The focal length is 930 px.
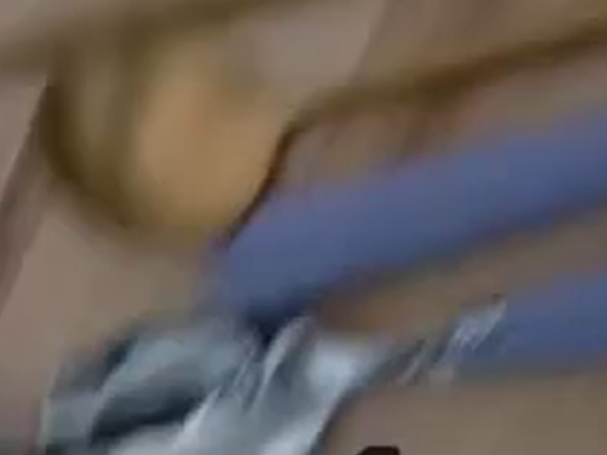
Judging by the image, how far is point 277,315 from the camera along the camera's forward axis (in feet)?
0.550

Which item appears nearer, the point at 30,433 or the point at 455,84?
the point at 455,84

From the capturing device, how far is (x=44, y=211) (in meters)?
0.187

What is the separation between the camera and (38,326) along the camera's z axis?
18.7 cm

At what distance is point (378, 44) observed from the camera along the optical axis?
0.548ft

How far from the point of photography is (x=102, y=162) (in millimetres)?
162

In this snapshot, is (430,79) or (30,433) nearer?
(430,79)

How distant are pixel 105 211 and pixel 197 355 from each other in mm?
28

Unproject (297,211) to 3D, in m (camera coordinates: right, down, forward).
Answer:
(0.000, -0.002, 0.165)

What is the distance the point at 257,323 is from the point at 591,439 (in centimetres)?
6.2

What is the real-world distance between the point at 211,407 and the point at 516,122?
0.071m

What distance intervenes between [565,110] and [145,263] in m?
0.081

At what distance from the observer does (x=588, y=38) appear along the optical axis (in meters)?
0.154

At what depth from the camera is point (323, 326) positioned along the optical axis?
16.7 centimetres

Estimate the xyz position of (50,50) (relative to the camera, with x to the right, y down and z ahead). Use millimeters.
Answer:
(-46, -32, 188)

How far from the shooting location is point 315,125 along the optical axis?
6.68 inches

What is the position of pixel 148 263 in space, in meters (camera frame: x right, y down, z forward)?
(-0.028, 0.007, 0.180)

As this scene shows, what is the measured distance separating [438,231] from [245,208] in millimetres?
34

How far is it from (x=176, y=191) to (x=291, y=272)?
0.076 feet

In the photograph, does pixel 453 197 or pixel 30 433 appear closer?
pixel 453 197

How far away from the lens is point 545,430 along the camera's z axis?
15.4 cm
